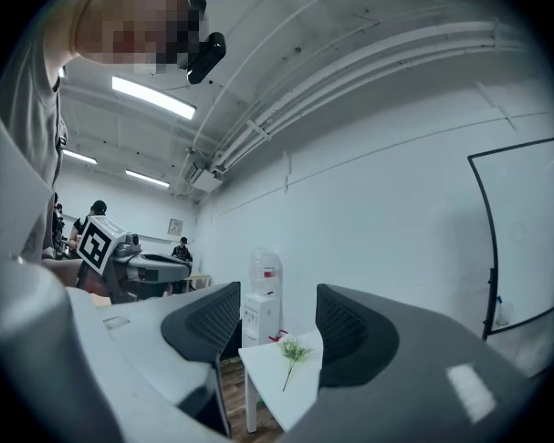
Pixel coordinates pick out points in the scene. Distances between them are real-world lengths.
Q1. What's the as-the-crow-flies distance from pixel column 297, row 182 to pixel column 224, row 200? Reply in plain English.
A1. The actual distance between pixel column 297, row 182 and pixel column 224, row 200 is close to 6.4 ft.

Q2. How far is pixel column 224, row 200 from me, looking through this camera? Reply in plain English.
A2. From where the picture was taken, pixel column 224, row 200 is about 9.4 ft away.

Q3. What is the distance between the camera and pixel column 266, row 157? Reply in plain English.
A3. Measured from the camera, pixel column 266, row 157 is 6.8 ft away.

Q4. Find the distance between pixel column 327, row 217 and pixel column 162, row 164. Reply in plain English.
A4. The segment joining pixel column 327, row 217 and pixel column 162, row 164 has a length of 13.3 ft.

Q5. Depth order question: does pixel column 282, row 159 come after pixel column 297, row 182 going away from the camera?
A5. yes

Q6. What's the distance to pixel column 350, row 132 from the camera position? Reply in plain English.
A6. The range from the camera to pixel column 350, row 132 is 3.7 ft.

